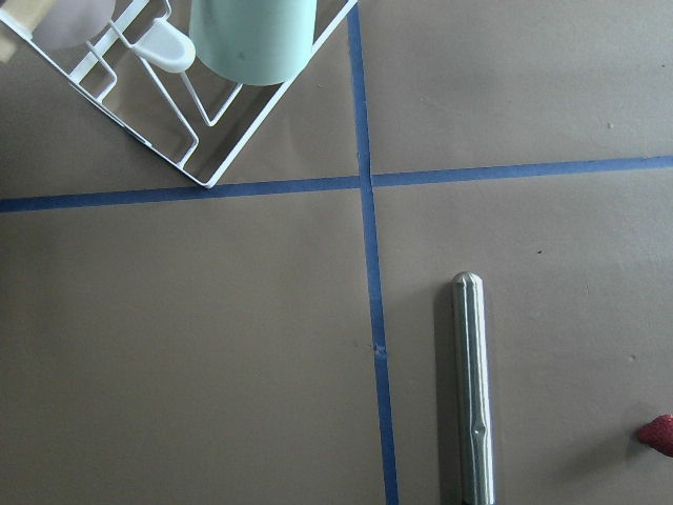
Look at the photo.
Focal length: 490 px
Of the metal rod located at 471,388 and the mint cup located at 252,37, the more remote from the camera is the metal rod.
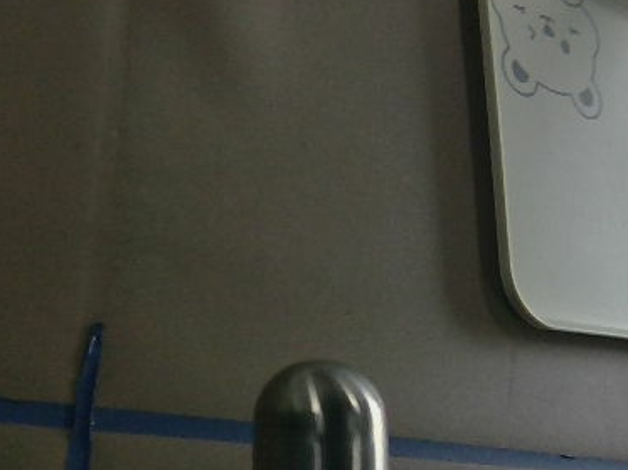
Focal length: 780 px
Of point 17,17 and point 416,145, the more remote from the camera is point 416,145.
